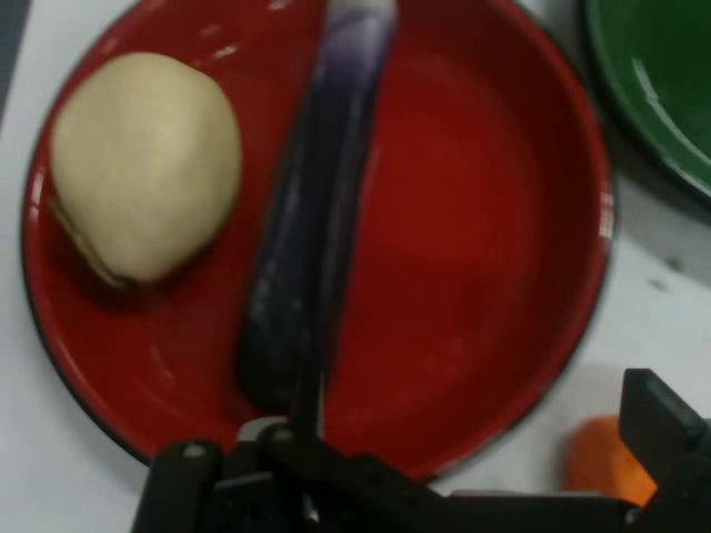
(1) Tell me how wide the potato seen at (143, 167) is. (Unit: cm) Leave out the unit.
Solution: 8.5
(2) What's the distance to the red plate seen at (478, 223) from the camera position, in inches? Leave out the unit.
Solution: 11.8
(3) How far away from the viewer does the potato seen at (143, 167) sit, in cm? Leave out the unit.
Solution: 25.7
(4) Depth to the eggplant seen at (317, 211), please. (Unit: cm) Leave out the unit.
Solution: 26.7
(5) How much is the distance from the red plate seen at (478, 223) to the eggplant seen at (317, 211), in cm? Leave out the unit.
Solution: 7.7
